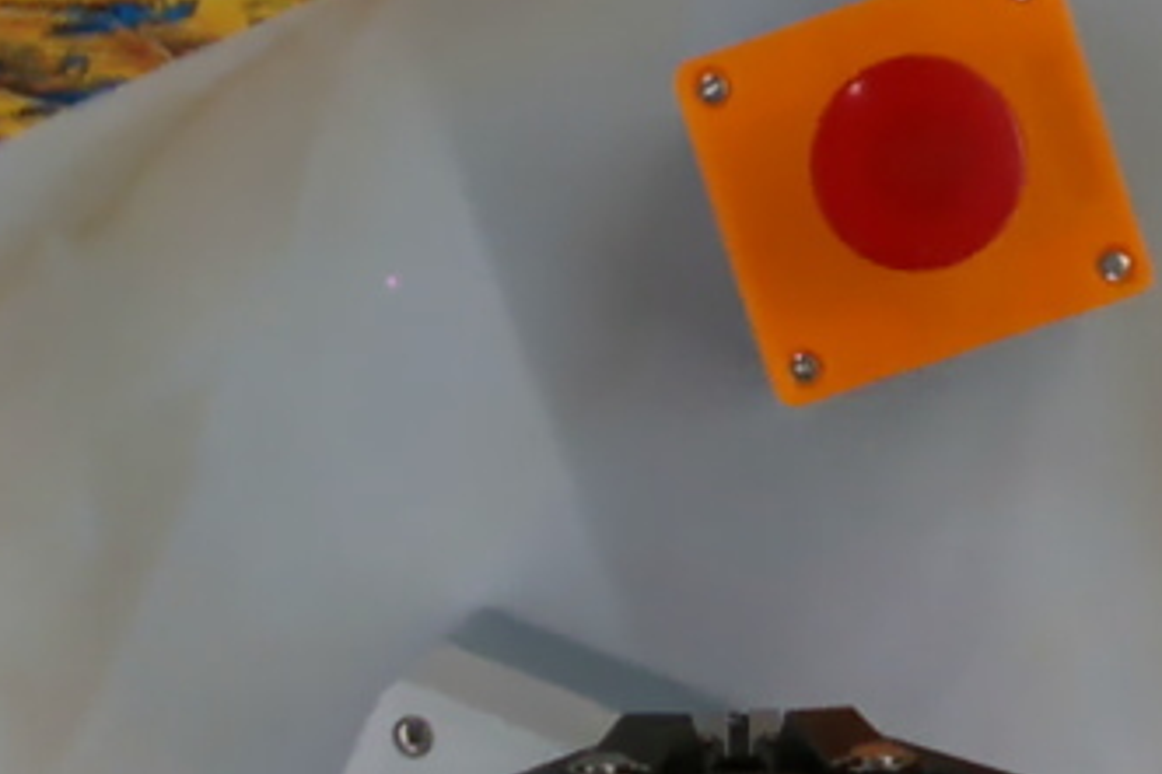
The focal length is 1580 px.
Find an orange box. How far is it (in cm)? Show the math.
Location: (852, 148)
Edge pixels: (727, 238), (1102, 113)
Apparent size = sqrt((1102 - 727)^2 + (238 - 113)^2) = 395 px
Physical size ≈ 7.7 cm
Distance = focal length * physical size / apparent size = 1580 * 7.7 / 395 = 30.8 cm
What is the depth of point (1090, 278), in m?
0.310
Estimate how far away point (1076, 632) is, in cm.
37.5
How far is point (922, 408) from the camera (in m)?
0.376
